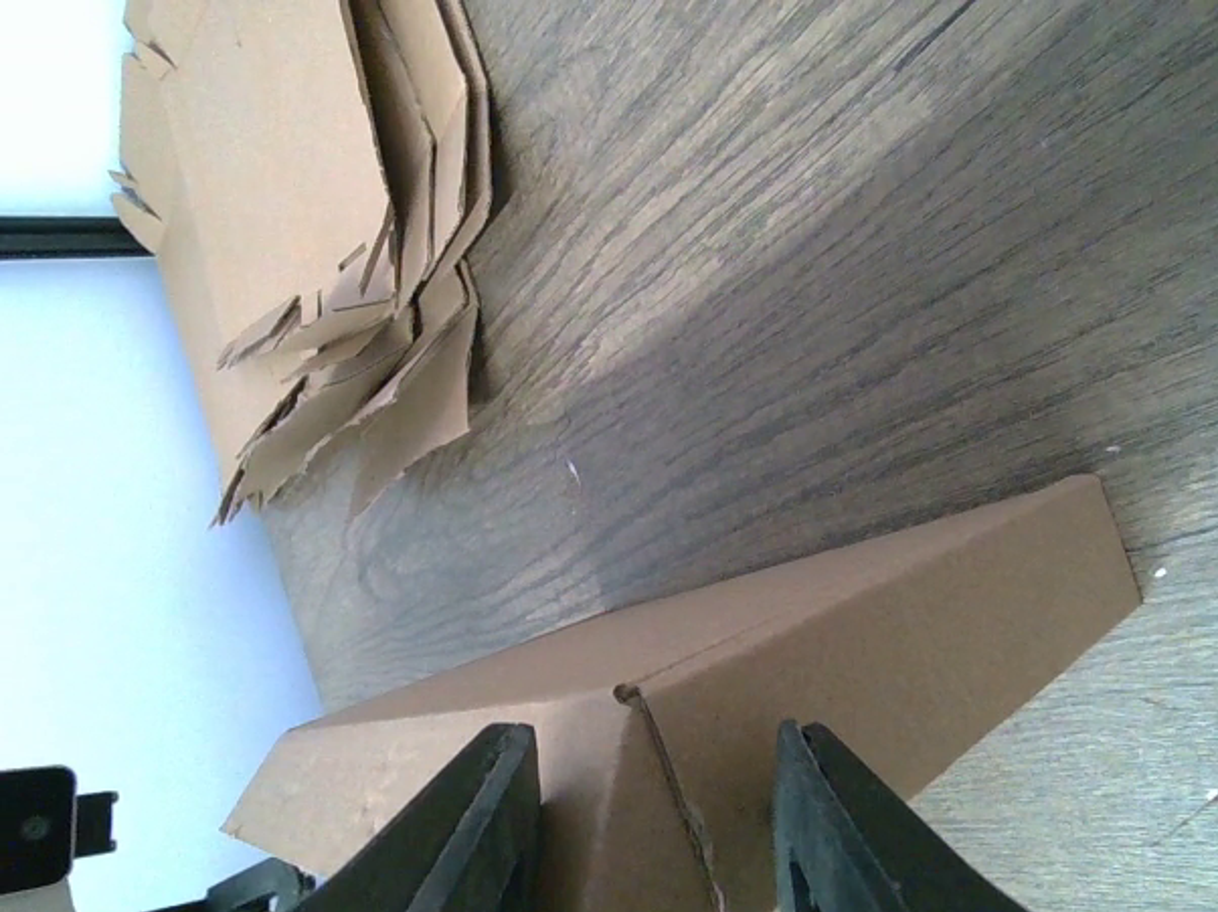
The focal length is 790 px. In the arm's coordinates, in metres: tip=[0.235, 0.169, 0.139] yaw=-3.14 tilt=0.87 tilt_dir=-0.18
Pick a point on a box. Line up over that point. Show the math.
Box: pixel (911, 637)
Going straight down, the gripper lands at: (656, 770)
Gap right in the image ≈ 0.005 m
Gap up in the image ≈ 0.004 m
Image right, in the arm's axes = (cos(yaw), sin(yaw)) = (cos(-3.14), sin(-3.14)) = (-1.000, -0.002)
Image up, in the arm's axes = (-sin(yaw), cos(yaw)) = (0.002, -1.000)
Move = gap right · image right + gap up · image up = 0.005 · (-1.000, -0.002) + 0.004 · (0.002, -1.000) = (-0.005, -0.004) m
Goal = tip + move = (0.235, 0.169) + (-0.005, -0.004) = (0.230, 0.165) m
Length of the move = √((-0.005)² + (-0.004)²) = 0.006 m
Lined up already (within 0.02 m)? 0.006 < 0.02, so yes
